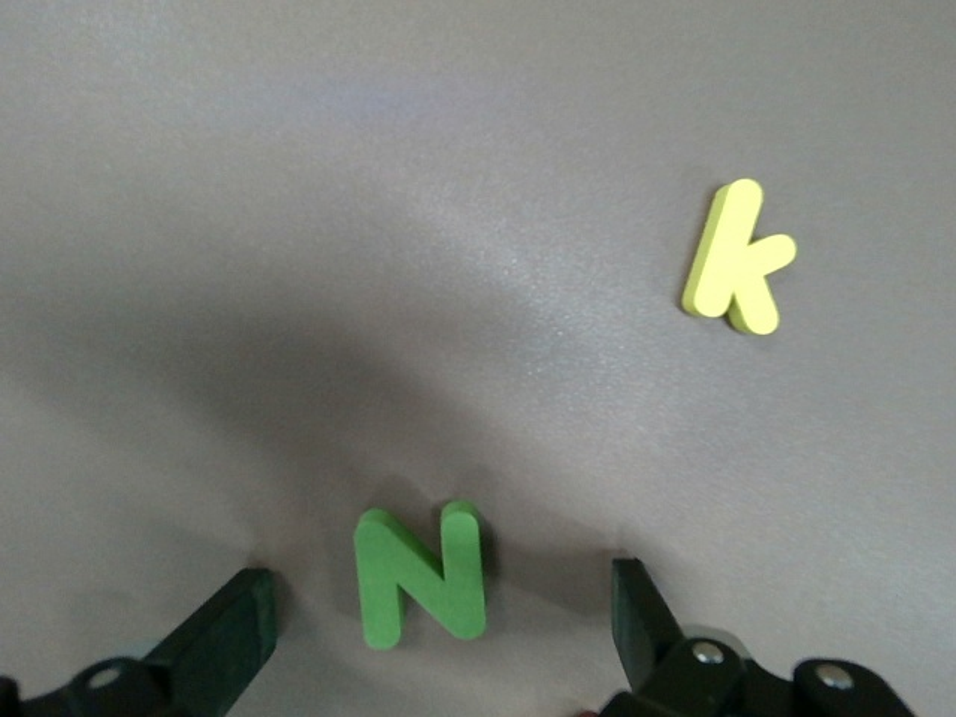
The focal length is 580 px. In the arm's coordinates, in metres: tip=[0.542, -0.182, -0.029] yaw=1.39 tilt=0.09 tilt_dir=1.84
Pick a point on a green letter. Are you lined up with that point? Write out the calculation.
Green letter: at (396, 566)
Where the gripper would land: (442, 571)
Gap right in the picture ≈ -0.011 m
Gap up in the picture ≈ 0.013 m
Picture right, in the arm's axes = (cos(yaw), sin(yaw)) = (cos(1.39), sin(1.39)) = (0.180, 0.984)
Picture up, in the arm's axes = (-sin(yaw), cos(yaw)) = (-0.984, 0.180)
Move = gap right × picture right + gap up × picture up = -0.011 × (0.180, 0.984) + 0.013 × (-0.984, 0.180) = (-0.015, -0.008) m
Goal = tip + move = (0.542, -0.182) + (-0.015, -0.008) = (0.527, -0.190) m
Length of the move = √((-0.015)² + (-0.008)²) = 0.017 m
Lined up (within 0.02 m)? 0.017 < 0.02, so yes
